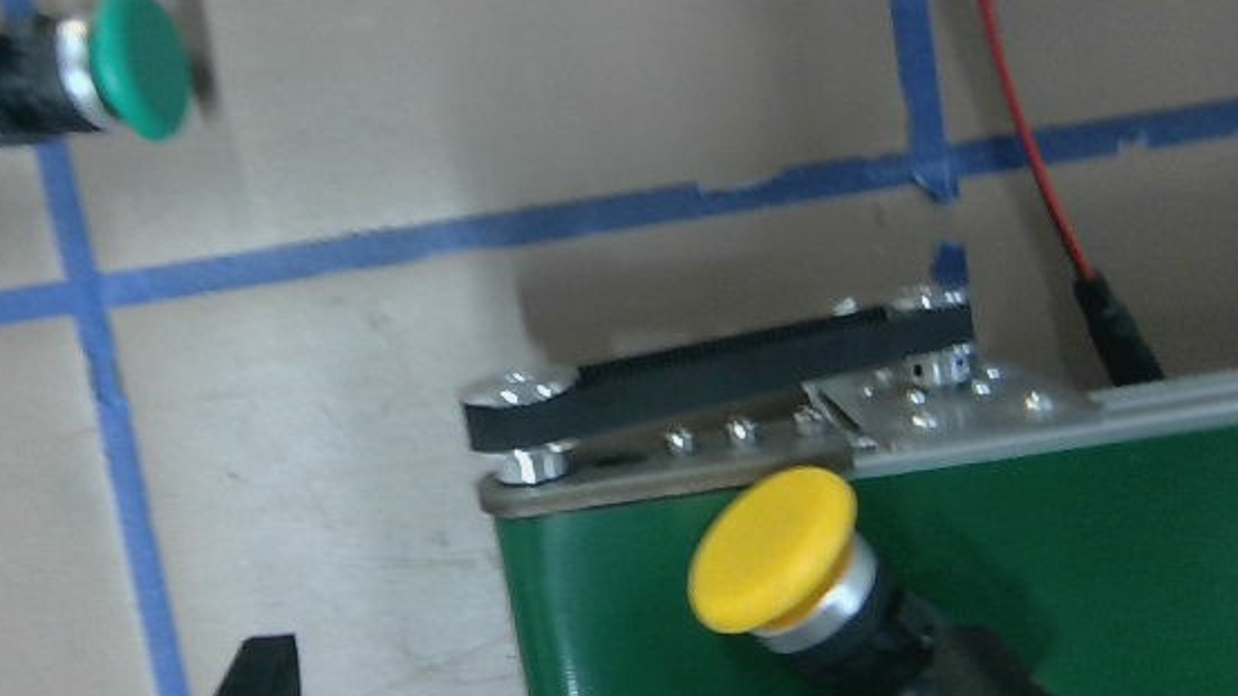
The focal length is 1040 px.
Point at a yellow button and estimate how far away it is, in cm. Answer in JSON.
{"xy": [773, 551], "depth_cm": 20.8}
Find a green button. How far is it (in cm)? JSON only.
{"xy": [135, 48], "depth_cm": 25.4}
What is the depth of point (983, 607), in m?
0.224
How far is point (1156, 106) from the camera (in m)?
0.277
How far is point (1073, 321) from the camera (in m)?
0.285
